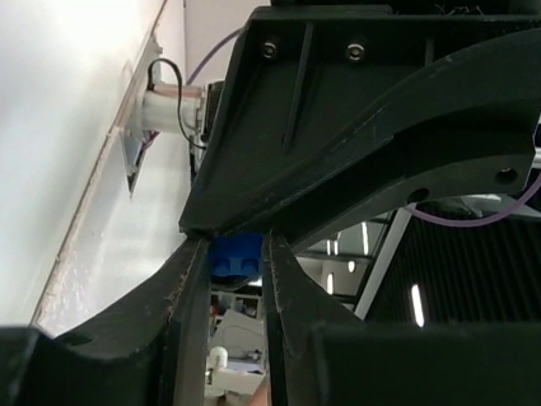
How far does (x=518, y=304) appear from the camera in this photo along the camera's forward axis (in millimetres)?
3297

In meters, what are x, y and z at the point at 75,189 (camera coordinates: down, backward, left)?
(-0.013, -0.467, 0.184)

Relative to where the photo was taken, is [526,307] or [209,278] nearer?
[209,278]

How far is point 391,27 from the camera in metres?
0.155

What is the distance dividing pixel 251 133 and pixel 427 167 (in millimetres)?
64

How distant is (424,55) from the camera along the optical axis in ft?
0.516

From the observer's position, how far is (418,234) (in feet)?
16.117

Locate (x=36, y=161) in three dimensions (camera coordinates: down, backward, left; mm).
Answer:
(-32, -374, 179)

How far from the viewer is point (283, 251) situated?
123 mm

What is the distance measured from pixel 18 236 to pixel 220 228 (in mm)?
275

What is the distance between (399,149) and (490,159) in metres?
0.032

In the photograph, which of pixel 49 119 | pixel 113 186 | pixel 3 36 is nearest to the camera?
pixel 3 36

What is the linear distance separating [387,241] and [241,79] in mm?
5169

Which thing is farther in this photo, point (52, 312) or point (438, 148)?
point (52, 312)

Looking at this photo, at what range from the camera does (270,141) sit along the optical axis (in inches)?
6.02

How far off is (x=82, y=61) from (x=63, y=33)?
0.050 meters

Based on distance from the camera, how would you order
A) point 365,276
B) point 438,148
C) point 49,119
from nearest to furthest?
point 438,148
point 49,119
point 365,276

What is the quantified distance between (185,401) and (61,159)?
0.375 meters

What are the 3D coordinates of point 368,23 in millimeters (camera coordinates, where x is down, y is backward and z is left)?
(-57, -156, -31)

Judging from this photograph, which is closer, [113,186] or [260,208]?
[260,208]

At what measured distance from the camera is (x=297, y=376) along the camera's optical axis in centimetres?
4.7

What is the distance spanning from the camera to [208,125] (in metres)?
0.640

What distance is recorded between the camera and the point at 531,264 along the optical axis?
3.274 metres
